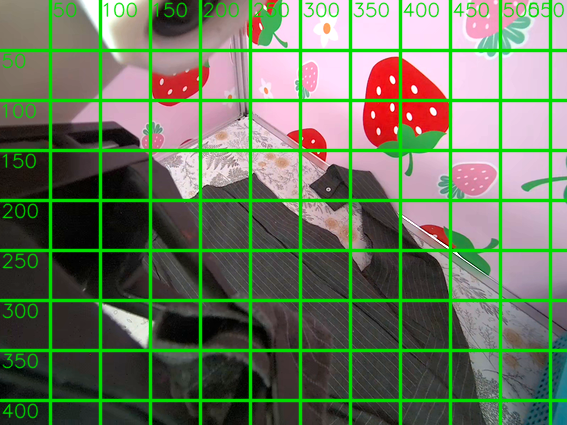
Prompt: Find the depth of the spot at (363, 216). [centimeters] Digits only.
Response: 57.4

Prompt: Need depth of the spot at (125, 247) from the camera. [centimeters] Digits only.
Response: 9.3

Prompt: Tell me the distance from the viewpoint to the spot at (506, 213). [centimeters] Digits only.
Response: 44.9

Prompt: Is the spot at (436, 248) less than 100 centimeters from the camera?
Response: Yes.

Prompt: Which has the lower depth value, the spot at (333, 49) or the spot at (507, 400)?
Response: spot at (507, 400)

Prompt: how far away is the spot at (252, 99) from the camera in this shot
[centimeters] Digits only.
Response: 79.2

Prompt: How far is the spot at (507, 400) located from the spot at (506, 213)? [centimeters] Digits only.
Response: 27.9

